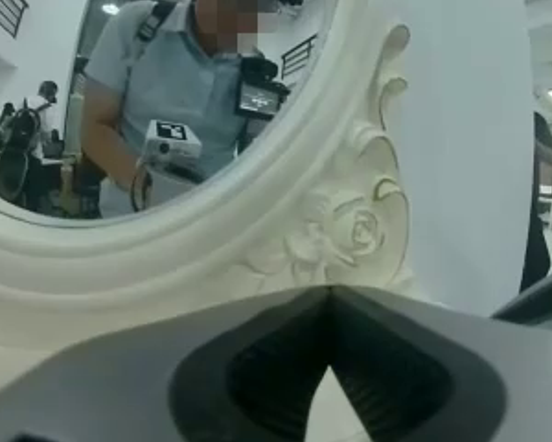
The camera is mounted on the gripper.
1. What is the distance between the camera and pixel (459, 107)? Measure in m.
0.332 meters
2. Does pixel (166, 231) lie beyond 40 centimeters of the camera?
no
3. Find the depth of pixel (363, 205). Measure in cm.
24.9 centimeters
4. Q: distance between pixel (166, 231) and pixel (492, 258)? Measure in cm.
56.2 centimeters
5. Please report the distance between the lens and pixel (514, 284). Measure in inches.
21.4 inches
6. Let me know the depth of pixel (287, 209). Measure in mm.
228 millimeters
